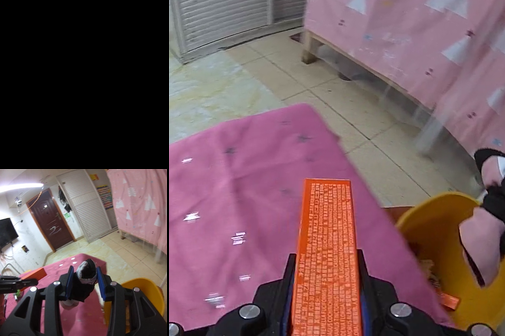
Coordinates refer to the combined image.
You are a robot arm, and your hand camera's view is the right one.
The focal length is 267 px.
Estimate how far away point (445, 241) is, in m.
0.50
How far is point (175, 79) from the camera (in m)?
1.44
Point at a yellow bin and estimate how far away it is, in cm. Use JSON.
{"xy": [502, 290], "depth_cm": 35.2}
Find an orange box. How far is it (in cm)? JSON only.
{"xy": [327, 272], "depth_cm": 9.5}
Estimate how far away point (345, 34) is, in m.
1.24
